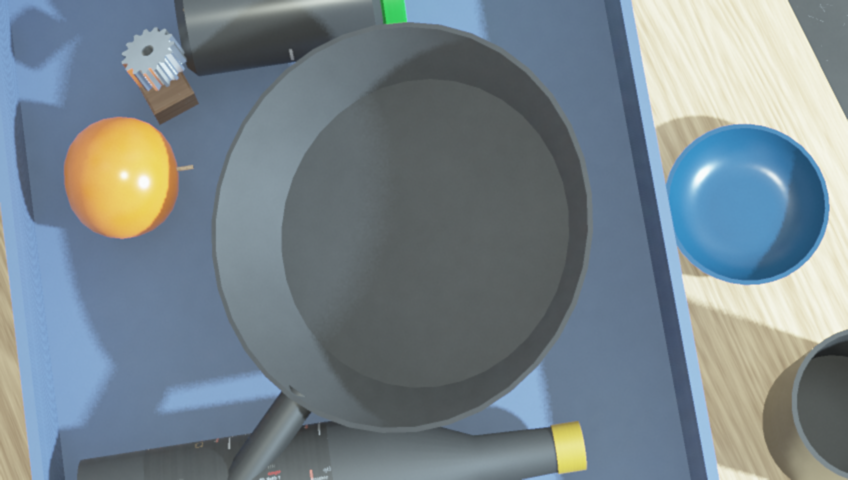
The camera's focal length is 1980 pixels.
1. Distance, the pan at (x=398, y=232) to the surface at (x=582, y=280)? A rough figure will do.
14 cm
2. what depth is the pan at (x=398, y=232) at
A rough figure will do.
119 cm
3. From the camera, how far is the surface at (x=582, y=280)? A rough figure will do.
110 cm
